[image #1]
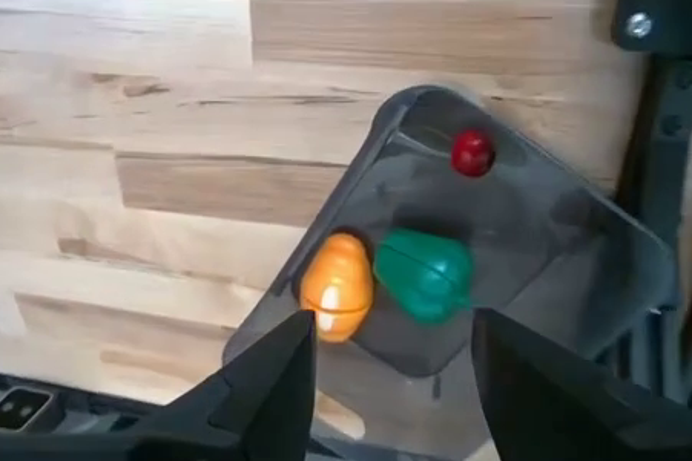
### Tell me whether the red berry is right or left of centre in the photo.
Right.

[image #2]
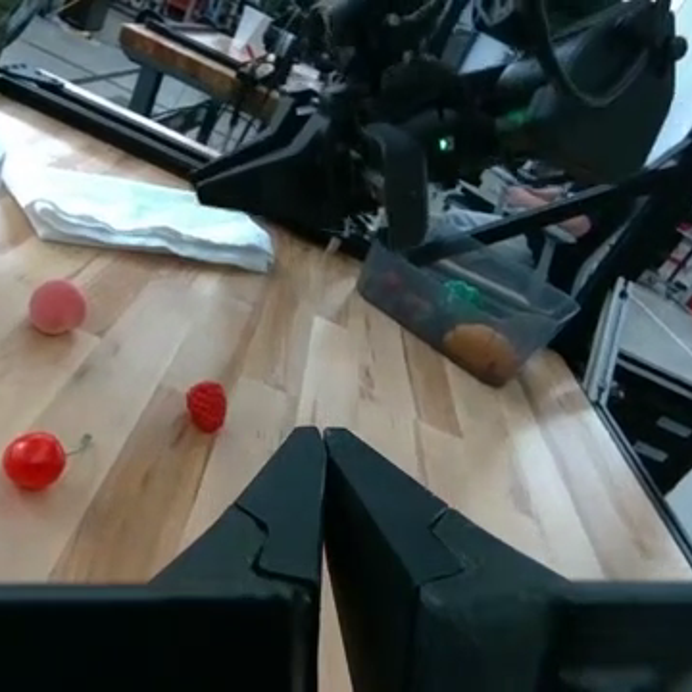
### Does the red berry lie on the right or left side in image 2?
Left.

